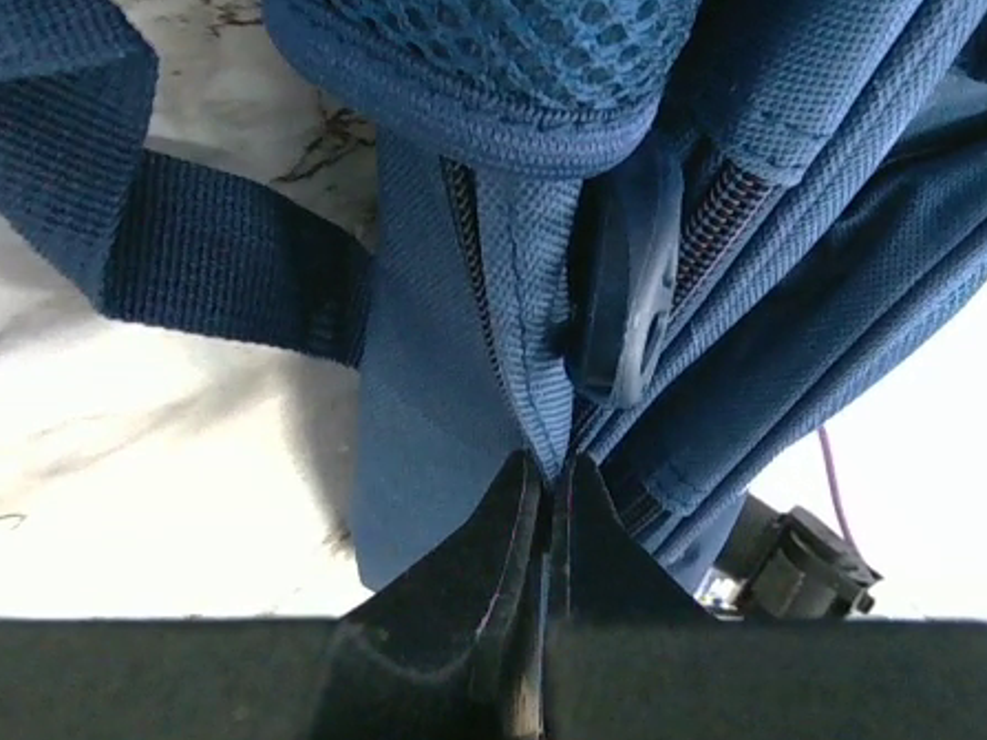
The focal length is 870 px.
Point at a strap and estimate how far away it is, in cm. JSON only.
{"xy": [25, 71], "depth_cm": 8.4}
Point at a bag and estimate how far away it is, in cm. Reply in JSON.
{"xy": [727, 96], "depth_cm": 10.2}
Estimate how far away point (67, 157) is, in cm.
9.7
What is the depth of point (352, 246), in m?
0.158
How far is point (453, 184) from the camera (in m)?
0.098
